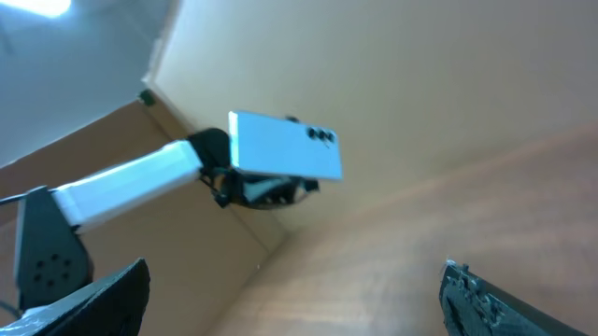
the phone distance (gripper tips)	259 mm
